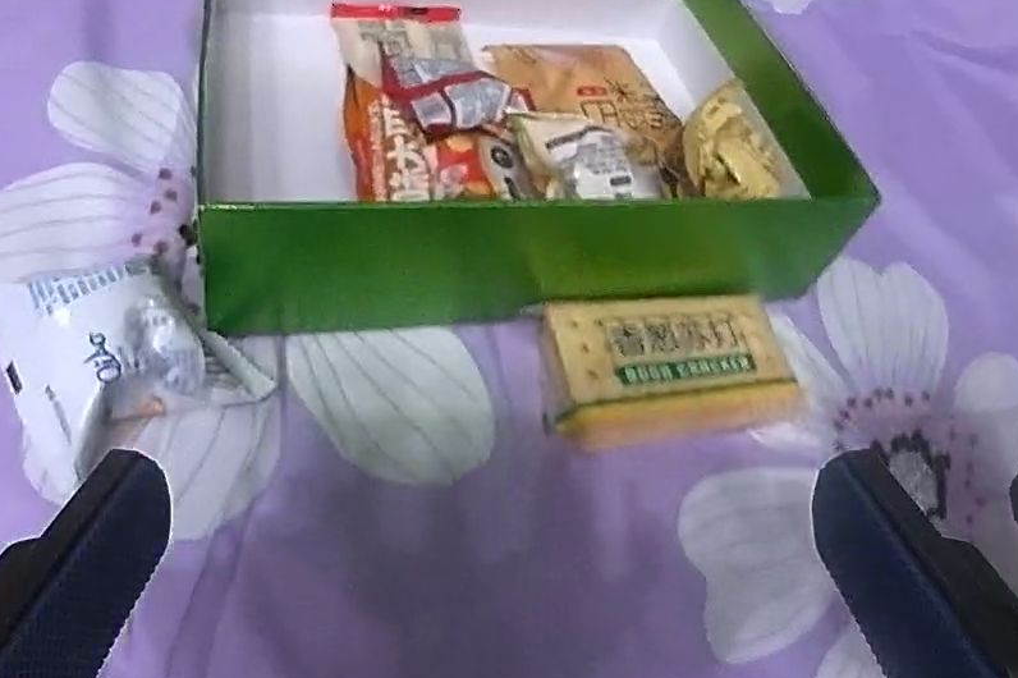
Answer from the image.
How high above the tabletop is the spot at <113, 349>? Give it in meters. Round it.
It's 0.04 meters up.
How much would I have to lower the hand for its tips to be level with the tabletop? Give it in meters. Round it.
The drop is 0.12 meters.
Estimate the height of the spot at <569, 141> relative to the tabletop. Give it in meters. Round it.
Its height is 0.05 meters.
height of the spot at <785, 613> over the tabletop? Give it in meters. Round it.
Its height is 0.00 meters.
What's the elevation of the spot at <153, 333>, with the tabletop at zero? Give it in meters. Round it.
It's 0.03 meters up.
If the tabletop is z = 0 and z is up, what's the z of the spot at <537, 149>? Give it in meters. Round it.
Its height is 0.04 meters.
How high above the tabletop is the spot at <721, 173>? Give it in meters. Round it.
It's 0.03 meters up.
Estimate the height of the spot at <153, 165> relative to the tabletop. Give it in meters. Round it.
Its height is 0.00 meters.
